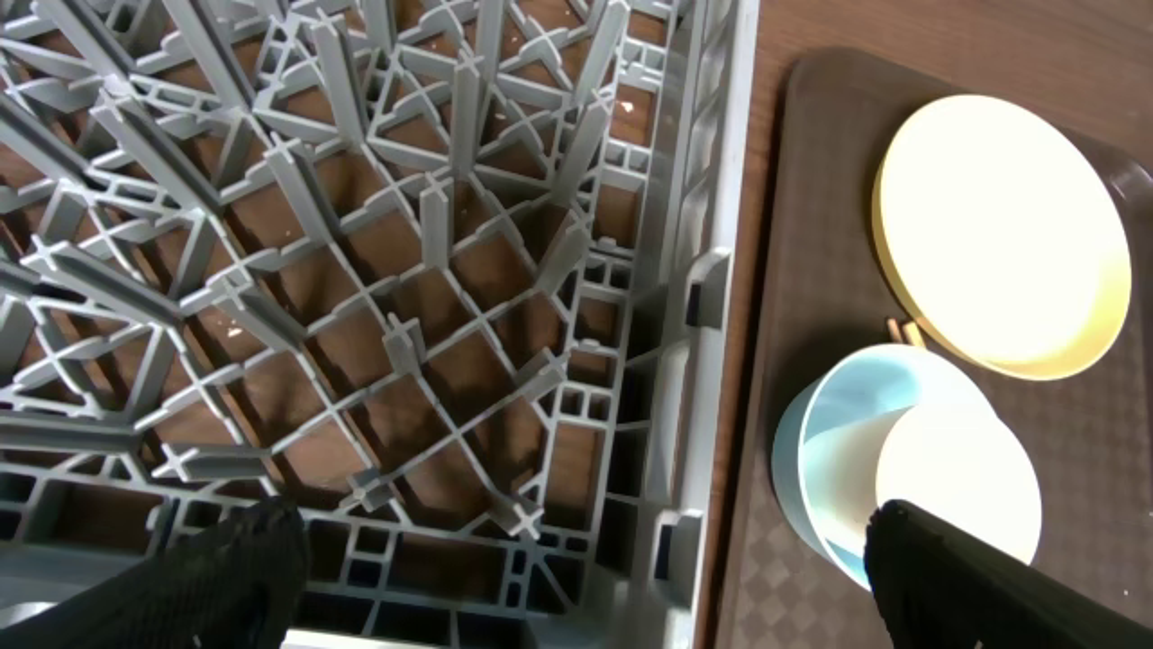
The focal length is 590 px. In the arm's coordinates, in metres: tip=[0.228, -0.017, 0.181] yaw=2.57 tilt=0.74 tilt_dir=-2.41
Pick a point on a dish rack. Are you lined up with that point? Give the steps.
Dish rack: at (209, 262)
Spot straight below the gripper: (481, 494)
Error right in the picture ~ -0.130 m
Error up in the picture ~ 0.102 m
Picture right, in the arm's axes = (cos(yaw), sin(yaw)) = (cos(2.57), sin(2.57)) = (-0.841, 0.541)
Picture up, in the arm's axes = (-sin(yaw), cos(yaw)) = (-0.541, -0.841)
Move = error right * picture right + error up * picture up = -0.130 * (-0.841, 0.541) + 0.102 * (-0.541, -0.841) = (0.054, -0.156) m
New position = tip + move = (0.228, -0.017) + (0.054, -0.156) = (0.282, -0.173) m
Distance to move = sqrt(0.054**2 + (-0.156)**2) = 0.165 m
Lined up (within 0.02 m)? 0.165 >= 0.02, so no
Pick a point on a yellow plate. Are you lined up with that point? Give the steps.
Yellow plate: at (998, 235)
Spot straight below the gripper: (481, 494)
Error right in the picture ~ 0.322 m
Error up in the picture ~ 0.162 m
Picture right, in the arm's axes = (cos(yaw), sin(yaw)) = (cos(2.57), sin(2.57)) = (-0.841, 0.541)
Picture up, in the arm's axes = (-sin(yaw), cos(yaw)) = (-0.541, -0.841)
Move = error right * picture right + error up * picture up = 0.322 * (-0.841, 0.541) + 0.162 * (-0.541, -0.841) = (-0.358, 0.038) m
New position = tip + move = (0.228, -0.017) + (-0.358, 0.038) = (-0.130, 0.021) m
Distance to move = sqrt((-0.358)**2 + 0.038**2) = 0.360 m
Lined up (within 0.02 m)? 0.360 >= 0.02, so no
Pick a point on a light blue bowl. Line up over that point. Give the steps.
Light blue bowl: at (890, 377)
Spot straight below the gripper: (481, 494)
Error right in the picture ~ 0.205 m
Error up in the picture ~ 0.060 m
Picture right, in the arm's axes = (cos(yaw), sin(yaw)) = (cos(2.57), sin(2.57)) = (-0.841, 0.541)
Picture up, in the arm's axes = (-sin(yaw), cos(yaw)) = (-0.541, -0.841)
Move = error right * picture right + error up * picture up = 0.205 * (-0.841, 0.541) + 0.060 * (-0.541, -0.841) = (-0.205, 0.060) m
New position = tip + move = (0.228, -0.017) + (-0.205, 0.060) = (0.023, 0.043) m
Distance to move = sqrt((-0.205)**2 + 0.060**2) = 0.214 m
Lined up before moving (within 0.02 m)? 0.214 >= 0.02, so no
